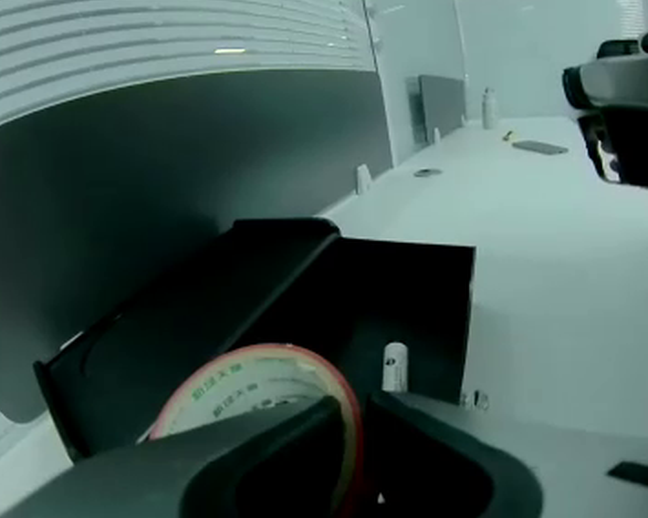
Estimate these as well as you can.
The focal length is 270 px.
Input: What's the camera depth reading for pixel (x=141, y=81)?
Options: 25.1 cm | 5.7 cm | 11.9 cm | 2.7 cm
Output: 25.1 cm
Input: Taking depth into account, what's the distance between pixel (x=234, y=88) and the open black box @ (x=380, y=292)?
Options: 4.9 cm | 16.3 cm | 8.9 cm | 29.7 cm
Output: 29.7 cm
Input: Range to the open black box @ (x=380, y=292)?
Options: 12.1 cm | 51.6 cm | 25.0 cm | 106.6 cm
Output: 25.0 cm
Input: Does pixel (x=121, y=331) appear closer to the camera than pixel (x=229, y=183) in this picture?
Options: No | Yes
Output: Yes
